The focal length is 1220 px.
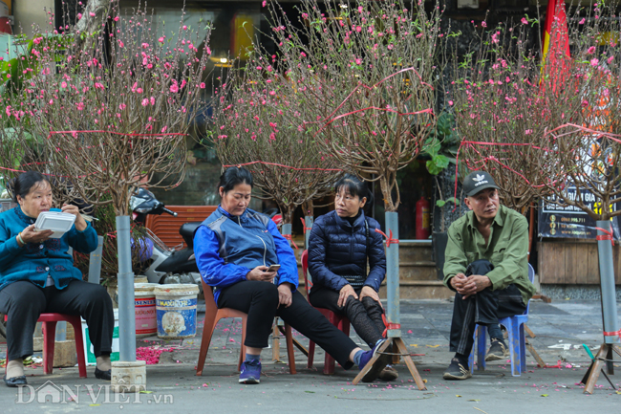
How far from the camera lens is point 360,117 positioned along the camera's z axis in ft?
26.9

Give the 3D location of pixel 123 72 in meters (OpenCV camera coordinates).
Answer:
(-1.22, -0.88, 8.03)

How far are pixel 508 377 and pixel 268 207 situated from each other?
12.0 m

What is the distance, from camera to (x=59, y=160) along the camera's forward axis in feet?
29.8

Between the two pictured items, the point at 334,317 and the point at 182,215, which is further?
the point at 182,215

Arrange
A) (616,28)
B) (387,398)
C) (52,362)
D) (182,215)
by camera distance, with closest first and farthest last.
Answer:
(387,398) → (52,362) → (616,28) → (182,215)

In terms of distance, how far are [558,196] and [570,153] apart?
0.69 m

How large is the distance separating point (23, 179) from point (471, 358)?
11.2ft

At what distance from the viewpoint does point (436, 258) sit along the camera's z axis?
18875 mm

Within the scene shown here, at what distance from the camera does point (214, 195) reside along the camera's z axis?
63.8ft

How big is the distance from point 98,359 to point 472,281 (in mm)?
2655

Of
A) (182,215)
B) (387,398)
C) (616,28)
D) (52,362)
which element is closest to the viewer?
(387,398)

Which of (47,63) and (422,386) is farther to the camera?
(47,63)

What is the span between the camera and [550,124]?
9.99 metres

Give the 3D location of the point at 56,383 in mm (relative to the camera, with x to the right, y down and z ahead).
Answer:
(-1684, 1173, 8133)

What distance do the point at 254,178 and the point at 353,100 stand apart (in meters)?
4.34

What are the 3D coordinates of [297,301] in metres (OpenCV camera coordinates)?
(-0.09, 0.68, 8.82)

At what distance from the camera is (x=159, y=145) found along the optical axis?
8.12 metres

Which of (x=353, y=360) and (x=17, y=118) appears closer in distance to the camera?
(x=353, y=360)

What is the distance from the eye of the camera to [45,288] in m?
8.55

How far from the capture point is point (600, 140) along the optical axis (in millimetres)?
10234

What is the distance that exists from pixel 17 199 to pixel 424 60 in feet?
9.90

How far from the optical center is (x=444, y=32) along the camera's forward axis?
18781mm
